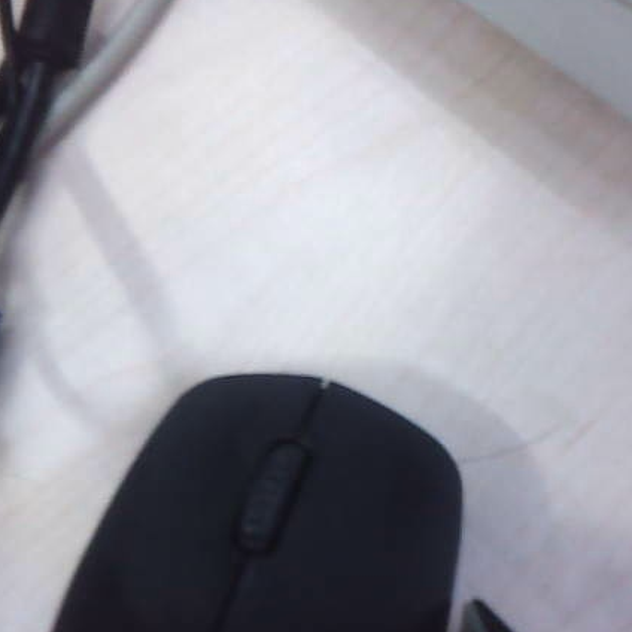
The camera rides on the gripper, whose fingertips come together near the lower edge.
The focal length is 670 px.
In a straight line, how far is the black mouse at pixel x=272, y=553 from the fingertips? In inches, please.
0.6 in
